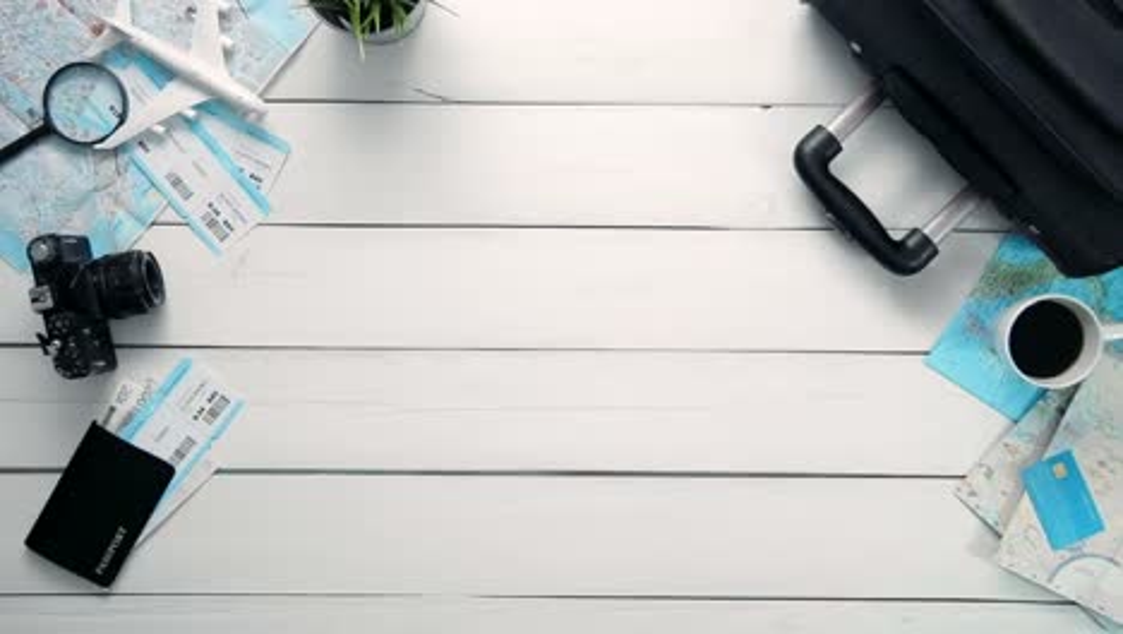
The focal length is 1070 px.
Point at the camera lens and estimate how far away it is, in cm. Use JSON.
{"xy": [125, 284], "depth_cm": 99.7}
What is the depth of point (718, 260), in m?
1.058
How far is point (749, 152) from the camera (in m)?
1.051
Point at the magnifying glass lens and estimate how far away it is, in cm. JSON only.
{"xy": [85, 104], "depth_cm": 103.9}
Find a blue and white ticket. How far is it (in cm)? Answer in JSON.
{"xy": [205, 162], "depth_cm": 104.3}
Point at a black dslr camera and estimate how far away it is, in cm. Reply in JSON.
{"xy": [87, 298], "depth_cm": 99.9}
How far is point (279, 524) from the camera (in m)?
1.076
